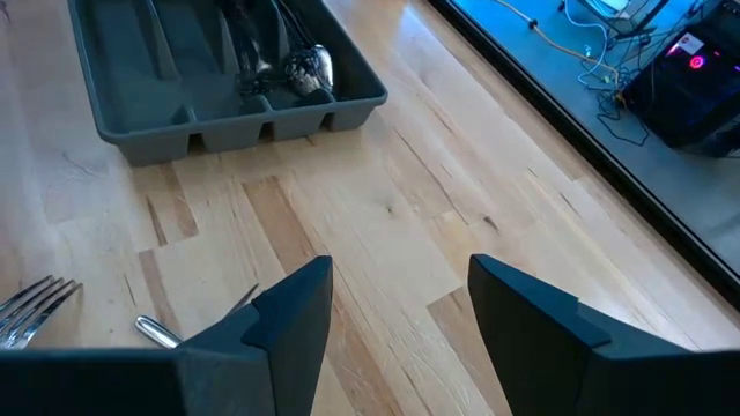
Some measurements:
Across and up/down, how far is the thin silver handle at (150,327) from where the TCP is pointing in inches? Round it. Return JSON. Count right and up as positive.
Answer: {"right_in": -6, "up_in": -4}
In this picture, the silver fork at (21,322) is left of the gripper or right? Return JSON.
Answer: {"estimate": "left"}
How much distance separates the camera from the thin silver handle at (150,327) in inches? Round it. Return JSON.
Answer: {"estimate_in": 9}
